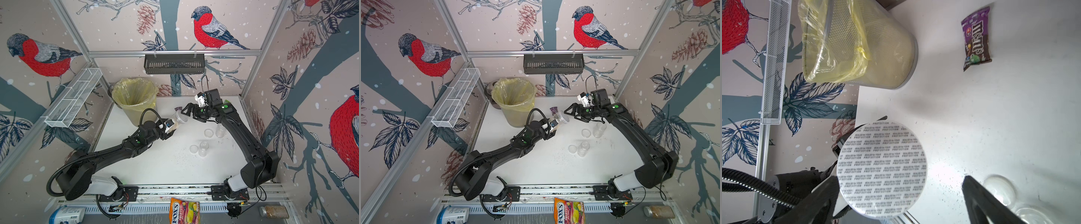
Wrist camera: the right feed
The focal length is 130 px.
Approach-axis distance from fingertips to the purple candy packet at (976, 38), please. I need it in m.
0.260m.
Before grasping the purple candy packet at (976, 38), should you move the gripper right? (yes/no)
Yes.
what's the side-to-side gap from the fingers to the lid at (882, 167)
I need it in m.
0.018m to the left.
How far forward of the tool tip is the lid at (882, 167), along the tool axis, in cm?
1.9cm.
